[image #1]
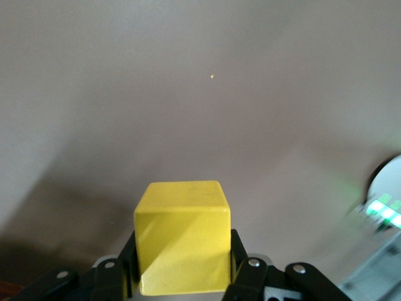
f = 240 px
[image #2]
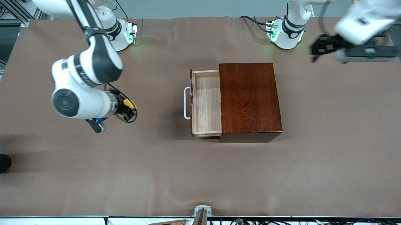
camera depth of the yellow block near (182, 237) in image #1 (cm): 13
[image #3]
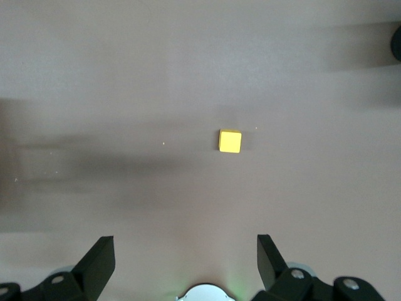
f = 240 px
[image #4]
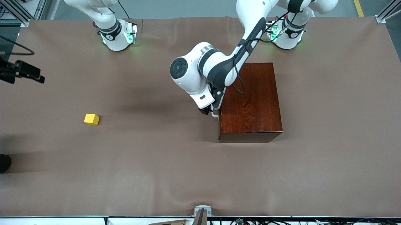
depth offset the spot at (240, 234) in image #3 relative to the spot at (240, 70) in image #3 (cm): 12
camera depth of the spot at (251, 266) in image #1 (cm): 11
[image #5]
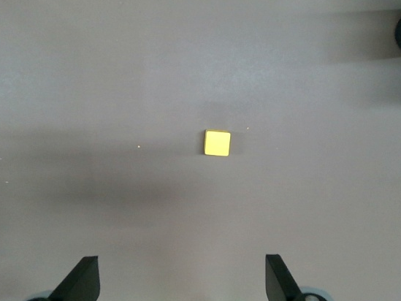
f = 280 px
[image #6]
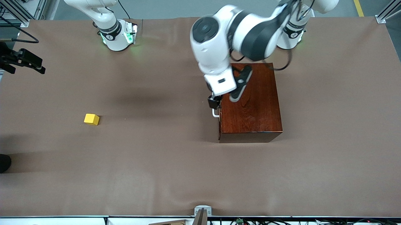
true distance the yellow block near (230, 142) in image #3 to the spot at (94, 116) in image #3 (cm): 36
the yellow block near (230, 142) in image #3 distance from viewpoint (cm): 60
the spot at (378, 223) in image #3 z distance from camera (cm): 69
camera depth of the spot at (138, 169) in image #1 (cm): 41
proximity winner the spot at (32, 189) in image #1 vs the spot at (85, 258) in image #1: spot at (32, 189) in image #1
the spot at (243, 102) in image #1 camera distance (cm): 41
